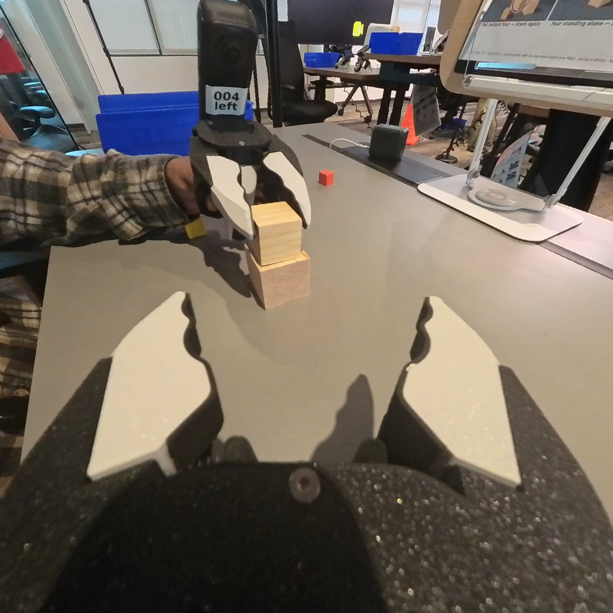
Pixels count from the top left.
[request] I want to know how far the smaller cube at pixel (278, 238) is from the small yellow cube at pixel (195, 229).
[reply] 7.3 inches
[request] I want to know how far the grey table at pixel (381, 298) is from the bigger cube at pixel (282, 282).
[reply] 4.4 inches
[request] I want to know how far the small red cube at pixel (326, 177) is from the surface at (104, 120).
[reply] 15.2 inches
[request] I want to know how far the surface at (203, 23) is from the surface at (29, 177).
[reply] 10.6 inches
[request] I want to know how far the surface at (486, 342) is from the surface at (17, 192).
[reply] 20.9 inches
[request] I want to know how far the surface at (152, 356) is from the surface at (30, 337).
[reply] 13.5 inches
[request] Tell me how far into the scene the bigger cube at pixel (282, 282) sits, measured from the camera.
[reply] 9.9 inches
[request] Depth reading at the surface at (203, 23)?
[reply] 7.5 inches
